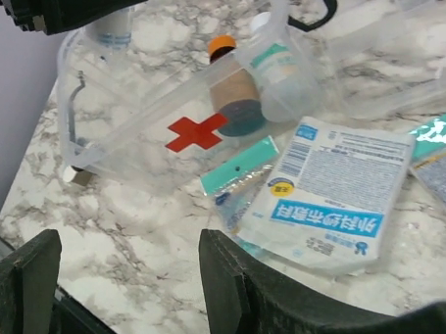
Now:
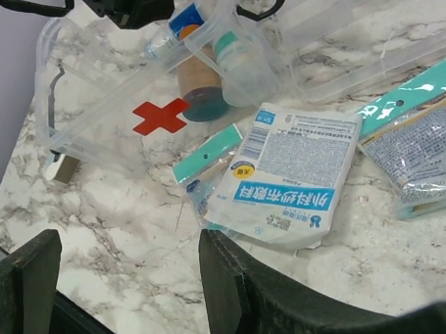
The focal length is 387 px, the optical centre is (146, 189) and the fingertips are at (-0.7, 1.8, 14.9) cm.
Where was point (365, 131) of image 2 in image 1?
[417, 154]
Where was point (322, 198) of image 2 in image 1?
[369, 224]
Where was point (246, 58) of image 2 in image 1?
[292, 71]
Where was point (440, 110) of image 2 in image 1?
out of view
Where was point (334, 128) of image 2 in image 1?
[384, 149]
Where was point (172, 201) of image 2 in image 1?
[198, 212]
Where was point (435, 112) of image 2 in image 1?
out of view
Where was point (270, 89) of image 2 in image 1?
[312, 103]
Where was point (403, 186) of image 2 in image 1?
out of view
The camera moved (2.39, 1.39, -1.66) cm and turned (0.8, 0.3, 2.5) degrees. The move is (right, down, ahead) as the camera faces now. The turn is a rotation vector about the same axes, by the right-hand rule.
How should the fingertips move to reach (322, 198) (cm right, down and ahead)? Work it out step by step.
In image 1: (369, 224)
Lens distortion: small
Without the rotation = (369, 224) rotated by (-0.8, -0.3, -2.5) degrees = (368, 220)
Parallax in x = 368 - 322 = 46 px
Pixels from centre = 368 - 146 = 222 px
Depth = (focal length · move right - pixels from centre · move ahead) / parallax = (387 · 2.39 - 222 · (-1.66)) / 46 = (924.93 - (-368.52)) / 46 = 1293.45 / 46 = 28.1 cm
Right of the camera = (x - centre x) · depth / focal length = (322 - 146) · 28.1 / 387 = 12.8 cm
Down from the camera = (y - centre y) · depth / focal length = (198 - 189) · 28.1 / 387 = 0.7 cm
Offset = (right, down, depth) - fingertips = (12.8, 0.7, 28.1) - (-0.7, 1.8, 14.9) = (13.5, -1.1, 13.2) cm
If I closed now, would that point be between the fingertips? no
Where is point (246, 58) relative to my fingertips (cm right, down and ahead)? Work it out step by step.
In image 1: (292, 71)
Lens distortion: small
Without the rotation = (292, 71) rotated by (-0.8, -0.3, -2.5) degrees = (284, 71)
Parallax in x = 284 - 246 = 38 px
Pixels from centre = 284 - 146 = 138 px
Depth = (focal length · move right - pixels from centre · move ahead) / parallax = (387 · 2.39 - 138 · (-1.66)) / 38 = (924.93 - (-229.08)) / 38 = 1154.01 / 38 = 30.4 cm
Right of the camera = (x - centre x) · depth / focal length = (246 - 146) · 30.4 / 387 = 7.9 cm
Down from the camera = (y - centre y) · depth / focal length = (58 - 189) · 30.4 / 387 = -10.3 cm
Offset = (right, down, depth) - fingertips = (7.9, -10.3, 30.4) - (-0.7, 1.8, 14.9) = (8.6, -12.1, 15.5) cm
If I closed now, would that point be between the fingertips? no
